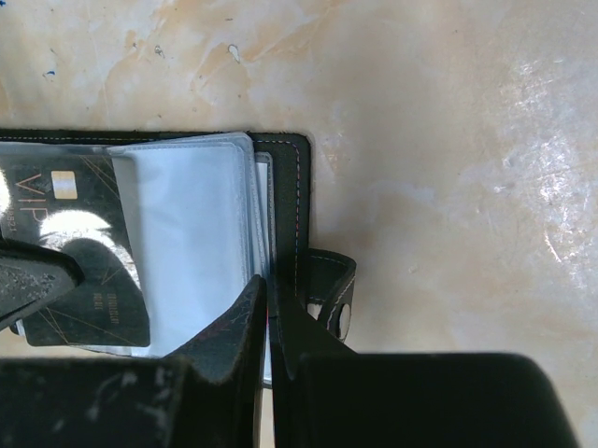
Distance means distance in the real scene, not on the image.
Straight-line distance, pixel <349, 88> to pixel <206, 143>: 5 cm.
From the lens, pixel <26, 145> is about 17 cm away.
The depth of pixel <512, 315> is 14 cm.
